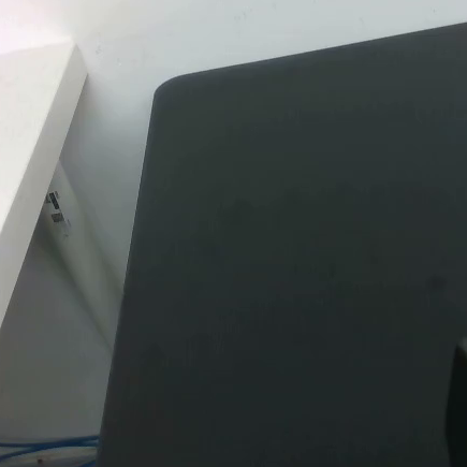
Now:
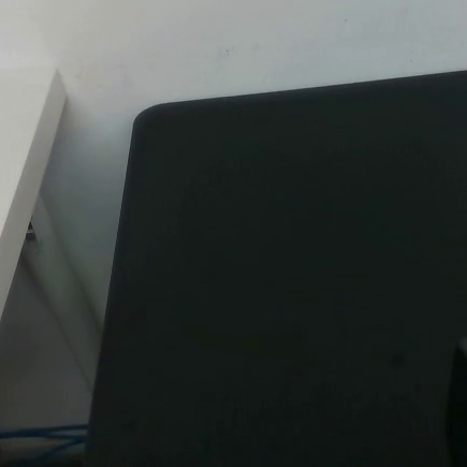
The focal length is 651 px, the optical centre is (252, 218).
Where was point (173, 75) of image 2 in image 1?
[191, 43]
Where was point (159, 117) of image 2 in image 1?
[178, 89]
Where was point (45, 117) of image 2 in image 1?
[65, 86]
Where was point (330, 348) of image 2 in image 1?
[363, 274]
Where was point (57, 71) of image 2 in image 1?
[76, 47]
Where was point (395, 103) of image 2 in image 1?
[420, 52]
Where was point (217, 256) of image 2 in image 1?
[241, 200]
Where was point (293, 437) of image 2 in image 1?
[328, 358]
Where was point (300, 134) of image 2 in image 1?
[322, 88]
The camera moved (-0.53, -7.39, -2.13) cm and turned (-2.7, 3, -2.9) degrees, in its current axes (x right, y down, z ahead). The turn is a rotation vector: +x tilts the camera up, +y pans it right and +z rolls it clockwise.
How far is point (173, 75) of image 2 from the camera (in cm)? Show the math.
Match in image 1: (191, 43)
Lens distortion: small
Corrected for the turn = (191, 43) rotated by (2.7, -3, 2.9) degrees = (165, 5)
Disparity in y = 5 - 75 = -70 px
Pixels from centre = 5 - 218 = -213 px
Depth = (focal length * move down - pixels from centre * move ahead) / disparity = (651 * (-7.39) - (-213) * (-2.13)) / (-70) = (-4810.89 - 453.69) / (-70) = -5264.58 / (-70) = 75.2 cm
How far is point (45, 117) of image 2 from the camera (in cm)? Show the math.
Match in image 1: (65, 86)
Lens distortion: small
Corrected for the turn = (65, 86) rotated by (2.7, -3, 2.9) degrees = (33, 41)
Disparity in y = 41 - 117 = -76 px
Pixels from centre = 41 - 218 = -177 px
Depth = (focal length * move down - pixels from centre * move ahead) / disparity = (651 * (-7.39) - (-177) * (-2.13)) / (-76) = (-4810.89 - 377.01) / (-76) = -5187.9 / (-76) = 68.3 cm
